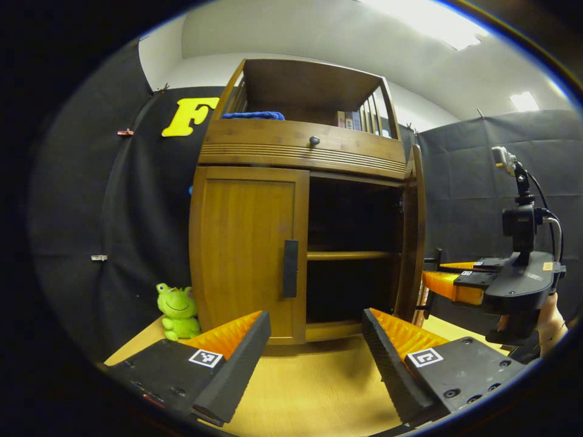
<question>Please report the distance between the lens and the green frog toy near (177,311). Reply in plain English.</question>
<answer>Roughly 18.4 inches from the viewpoint.</answer>
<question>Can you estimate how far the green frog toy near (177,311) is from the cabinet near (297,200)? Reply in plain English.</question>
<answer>That's roughly 20.9 inches.</answer>
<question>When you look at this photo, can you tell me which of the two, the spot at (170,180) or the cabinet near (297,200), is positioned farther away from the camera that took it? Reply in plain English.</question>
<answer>The spot at (170,180) is further.</answer>
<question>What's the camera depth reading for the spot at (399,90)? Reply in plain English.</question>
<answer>It's about 55.7 inches away.</answer>
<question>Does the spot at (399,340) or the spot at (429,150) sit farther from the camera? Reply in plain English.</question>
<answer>The spot at (429,150) is farther.</answer>
